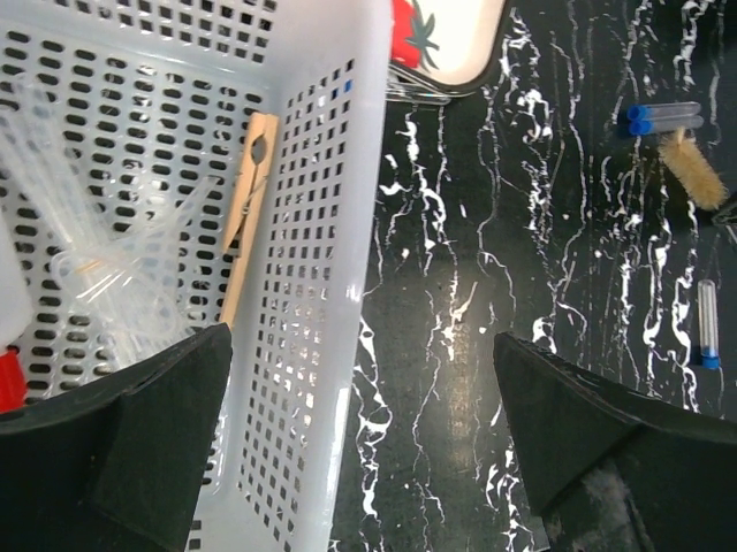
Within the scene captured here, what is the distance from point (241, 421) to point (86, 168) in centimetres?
17.6

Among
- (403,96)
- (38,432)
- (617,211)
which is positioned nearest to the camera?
(38,432)

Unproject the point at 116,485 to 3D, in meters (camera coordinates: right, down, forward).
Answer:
(-0.045, 0.037, 0.080)

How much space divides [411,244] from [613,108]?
0.780ft

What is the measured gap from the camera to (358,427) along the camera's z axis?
1.063ft

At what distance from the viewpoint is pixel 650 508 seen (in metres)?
0.069

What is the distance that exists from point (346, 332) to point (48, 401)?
13.6 centimetres

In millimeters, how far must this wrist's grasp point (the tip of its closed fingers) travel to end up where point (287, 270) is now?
120

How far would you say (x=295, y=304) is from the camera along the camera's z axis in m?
0.243

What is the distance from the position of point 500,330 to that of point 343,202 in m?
0.207

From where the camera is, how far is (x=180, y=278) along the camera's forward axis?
0.277m

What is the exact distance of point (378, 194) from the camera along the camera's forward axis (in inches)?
12.79

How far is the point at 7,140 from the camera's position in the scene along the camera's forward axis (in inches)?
9.34

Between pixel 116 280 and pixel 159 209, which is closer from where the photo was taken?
pixel 116 280

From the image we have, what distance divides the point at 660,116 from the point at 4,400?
527 mm

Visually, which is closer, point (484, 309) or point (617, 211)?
point (484, 309)

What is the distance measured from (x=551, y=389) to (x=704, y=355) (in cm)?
45.4

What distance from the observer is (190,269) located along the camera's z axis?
0.280 m

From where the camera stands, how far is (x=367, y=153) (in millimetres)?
210

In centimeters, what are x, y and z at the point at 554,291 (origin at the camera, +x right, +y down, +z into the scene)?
(15.8, 1.0, 38.3)

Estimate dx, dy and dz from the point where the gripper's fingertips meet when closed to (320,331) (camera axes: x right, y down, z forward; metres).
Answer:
(-0.022, 0.006, 0.069)

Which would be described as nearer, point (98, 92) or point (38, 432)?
point (38, 432)

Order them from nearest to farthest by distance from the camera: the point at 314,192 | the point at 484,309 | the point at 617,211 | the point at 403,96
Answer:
the point at 314,192 → the point at 403,96 → the point at 484,309 → the point at 617,211

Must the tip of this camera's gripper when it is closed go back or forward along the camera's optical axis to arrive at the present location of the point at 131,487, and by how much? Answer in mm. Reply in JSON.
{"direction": "back", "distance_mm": 64}

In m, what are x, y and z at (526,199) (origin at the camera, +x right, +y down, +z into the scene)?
(0.130, -0.067, 0.371)

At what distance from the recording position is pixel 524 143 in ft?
1.210

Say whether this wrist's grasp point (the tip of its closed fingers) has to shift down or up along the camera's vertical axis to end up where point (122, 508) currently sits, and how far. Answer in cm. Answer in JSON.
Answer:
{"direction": "down", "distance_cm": 2.3}
